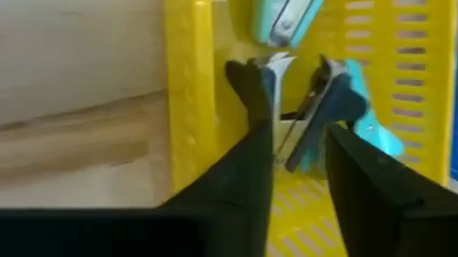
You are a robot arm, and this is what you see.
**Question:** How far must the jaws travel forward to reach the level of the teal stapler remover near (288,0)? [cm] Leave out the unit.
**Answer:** 6.0

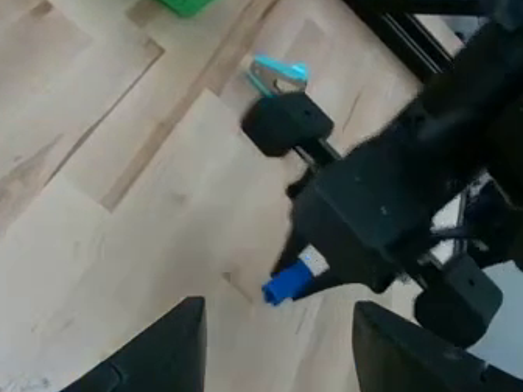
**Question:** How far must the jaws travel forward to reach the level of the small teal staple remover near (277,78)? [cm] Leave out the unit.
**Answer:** 38.8

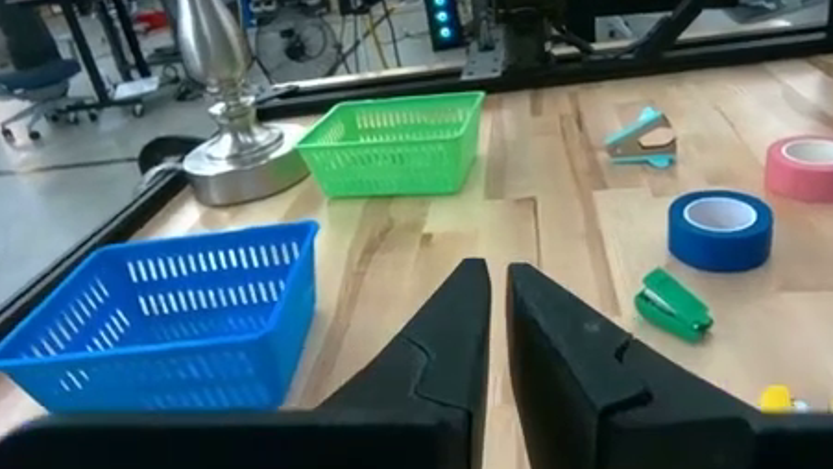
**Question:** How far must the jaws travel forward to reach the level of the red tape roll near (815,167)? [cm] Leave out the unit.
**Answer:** 29.9

